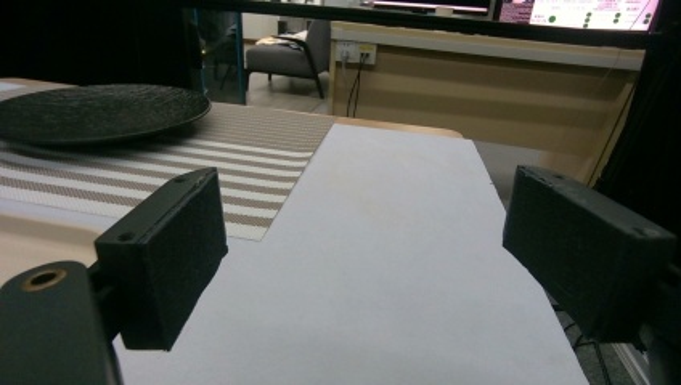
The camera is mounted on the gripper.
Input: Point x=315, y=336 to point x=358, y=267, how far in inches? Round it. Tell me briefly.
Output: approx 2 in
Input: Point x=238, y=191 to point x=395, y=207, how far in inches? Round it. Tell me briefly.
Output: approx 5 in
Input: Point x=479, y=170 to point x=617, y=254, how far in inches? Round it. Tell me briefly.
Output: approx 11 in
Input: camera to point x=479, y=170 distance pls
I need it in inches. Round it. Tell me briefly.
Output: Looks like 13 in.
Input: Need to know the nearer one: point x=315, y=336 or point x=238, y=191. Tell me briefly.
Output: That would be point x=315, y=336.
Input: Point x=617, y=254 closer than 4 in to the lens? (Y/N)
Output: Y
